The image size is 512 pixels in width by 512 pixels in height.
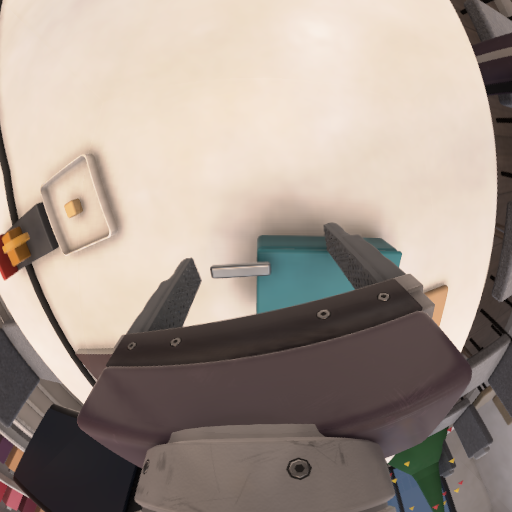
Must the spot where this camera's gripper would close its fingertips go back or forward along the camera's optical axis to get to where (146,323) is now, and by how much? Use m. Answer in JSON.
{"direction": "back", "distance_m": 0.079}

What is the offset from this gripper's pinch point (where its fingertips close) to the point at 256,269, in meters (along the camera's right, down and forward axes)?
(-0.003, 0.012, -0.006)

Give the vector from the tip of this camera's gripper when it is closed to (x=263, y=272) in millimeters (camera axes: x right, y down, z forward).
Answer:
(3, 15, -5)

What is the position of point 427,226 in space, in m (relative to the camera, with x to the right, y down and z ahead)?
(0.209, -0.036, 0.220)

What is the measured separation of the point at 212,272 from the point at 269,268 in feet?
0.151

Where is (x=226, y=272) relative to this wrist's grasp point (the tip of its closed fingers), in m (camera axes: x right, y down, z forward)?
(-0.027, 0.015, -0.005)

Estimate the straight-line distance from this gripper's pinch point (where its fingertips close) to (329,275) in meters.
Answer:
0.066

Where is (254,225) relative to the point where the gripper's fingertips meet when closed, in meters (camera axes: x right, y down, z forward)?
(-0.005, -0.029, 0.039)

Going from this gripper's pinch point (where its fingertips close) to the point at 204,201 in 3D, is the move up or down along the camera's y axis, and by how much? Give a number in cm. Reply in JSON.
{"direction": "up", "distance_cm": 5.2}

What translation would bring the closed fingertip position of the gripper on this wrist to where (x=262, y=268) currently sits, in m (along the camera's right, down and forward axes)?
(0.002, 0.012, -0.007)

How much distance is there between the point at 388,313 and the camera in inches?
2.25

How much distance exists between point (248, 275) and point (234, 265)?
0.014m

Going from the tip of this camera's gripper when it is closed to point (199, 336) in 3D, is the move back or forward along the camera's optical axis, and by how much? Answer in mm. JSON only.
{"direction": "back", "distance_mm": 114}

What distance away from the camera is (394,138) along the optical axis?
0.183m

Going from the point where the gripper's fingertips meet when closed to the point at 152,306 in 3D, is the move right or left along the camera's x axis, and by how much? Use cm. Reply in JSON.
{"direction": "left", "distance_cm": 6.4}

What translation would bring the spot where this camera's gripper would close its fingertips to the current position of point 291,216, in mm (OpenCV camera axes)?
(32, -37, 35)

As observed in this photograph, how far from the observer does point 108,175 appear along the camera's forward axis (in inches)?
7.94

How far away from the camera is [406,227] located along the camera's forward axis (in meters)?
0.221

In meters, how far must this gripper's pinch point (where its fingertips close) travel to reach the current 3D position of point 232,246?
0.056
